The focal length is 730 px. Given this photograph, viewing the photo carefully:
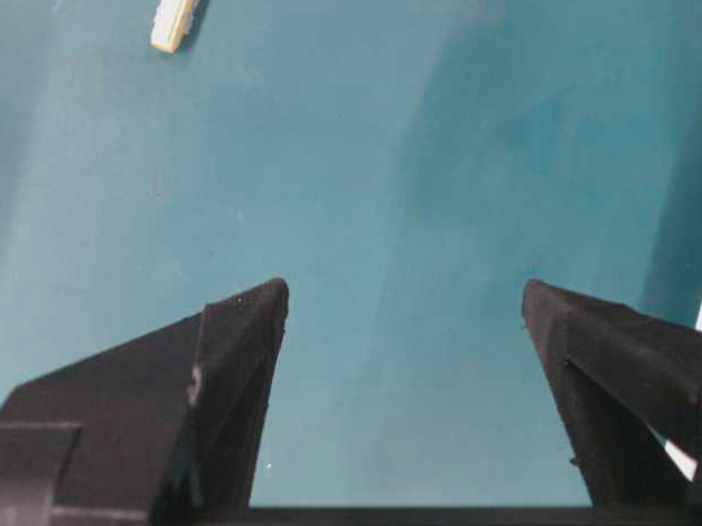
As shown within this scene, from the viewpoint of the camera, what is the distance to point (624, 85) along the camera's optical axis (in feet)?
0.768

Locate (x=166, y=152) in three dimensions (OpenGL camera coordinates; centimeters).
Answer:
(-5.6, 3.3, -22.1)

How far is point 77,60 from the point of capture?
8.57 inches

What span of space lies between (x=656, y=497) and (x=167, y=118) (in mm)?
168

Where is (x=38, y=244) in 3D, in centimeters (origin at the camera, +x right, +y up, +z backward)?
(-9.4, 0.6, -21.8)

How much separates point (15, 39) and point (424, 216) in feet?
0.439

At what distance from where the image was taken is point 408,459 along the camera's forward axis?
0.752 feet

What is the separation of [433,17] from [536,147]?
5.2cm

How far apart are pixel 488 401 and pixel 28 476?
0.180 m

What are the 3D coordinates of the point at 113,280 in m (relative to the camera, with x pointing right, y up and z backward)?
(-0.072, -0.005, -0.220)

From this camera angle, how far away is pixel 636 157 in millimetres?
235

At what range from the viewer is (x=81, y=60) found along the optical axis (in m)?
0.218

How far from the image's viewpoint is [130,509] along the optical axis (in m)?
0.066

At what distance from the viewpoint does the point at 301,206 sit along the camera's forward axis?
8.85 inches

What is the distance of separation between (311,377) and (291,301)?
2.5cm

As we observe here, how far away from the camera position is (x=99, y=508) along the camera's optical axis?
2.59 inches

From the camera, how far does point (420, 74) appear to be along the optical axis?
0.746 feet

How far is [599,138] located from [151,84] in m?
0.141
